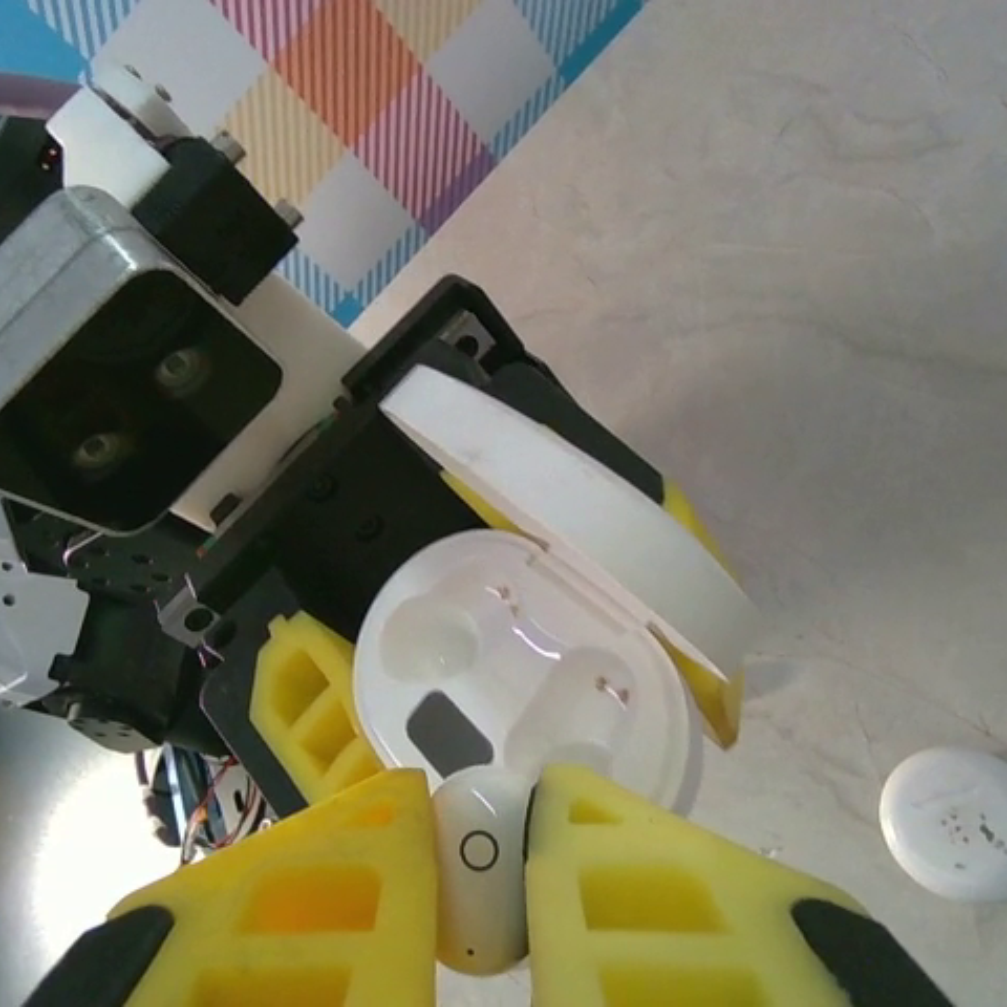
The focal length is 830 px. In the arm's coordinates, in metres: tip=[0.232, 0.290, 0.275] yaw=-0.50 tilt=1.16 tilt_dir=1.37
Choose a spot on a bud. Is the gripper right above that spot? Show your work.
Bud: pixel (477, 892)
Where the gripper would land: (479, 817)
Gap right in the image ≈ 0.002 m
Gap up in the image ≈ -0.008 m
Image right, in the arm's axes = (cos(yaw), sin(yaw)) = (cos(-0.50), sin(-0.50)) = (0.878, -0.479)
Image up, in the arm's axes = (-sin(yaw), cos(yaw)) = (0.479, 0.878)
Move = gap right × image right + gap up × image up = 0.002 × (0.878, -0.479) + (-0.008) × (0.479, 0.878) = (-0.002, -0.008) m
New position = tip + move = (0.232, 0.290) + (-0.002, -0.008) = (0.230, 0.282) m
Length of the move = √((-0.002)² + (-0.008)²) = 0.008 m
Lined up (within 0.02 m)? 0.008 < 0.02, so yes
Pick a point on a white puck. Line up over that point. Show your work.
White puck: pixel (963, 825)
Where the gripper would land: (479, 817)
Gap right in the image ≈ 0.031 m
Gap up in the image ≈ 0.043 m
Image right, in the arm's axes = (cos(yaw), sin(yaw)) = (cos(-0.50), sin(-0.50)) = (0.878, -0.479)
Image up, in the arm's axes = (-sin(yaw), cos(yaw)) = (0.479, 0.878)
Move = gap right × image right + gap up × image up = 0.031 × (0.878, -0.479) + 0.043 × (0.479, 0.878) = (0.048, 0.023) m
New position = tip + move = (0.232, 0.290) + (0.048, 0.023) = (0.280, 0.313) m
Length of the move = √(0.048² + 0.023²) = 0.053 m
Lined up already (within 0.02 m)? 0.053 ≥ 0.02, so no
